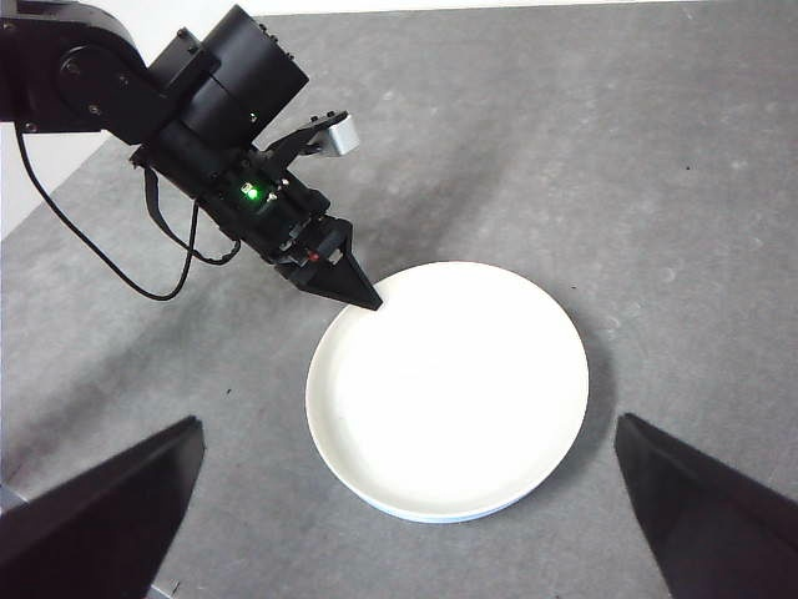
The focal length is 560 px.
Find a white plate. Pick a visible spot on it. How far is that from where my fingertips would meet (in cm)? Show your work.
Where the fingertips would meet: pixel (413, 432), depth ≈ 12.3 cm
White plate: pixel (447, 393), depth ≈ 43.5 cm
Ahead = object depth − fingertip depth = 43.5 − 12.3 = 31.2 cm
Right of the fingertips ≈ 2.8 cm
Down from the fingertips ≈ 4.5 cm
Total distance = √(ahead² + right² + down²) = √(31.2² + 2.8² + 4.5²) = 31.6 cm
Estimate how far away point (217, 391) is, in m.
0.501
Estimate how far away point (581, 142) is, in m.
0.576
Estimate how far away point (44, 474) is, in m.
0.498
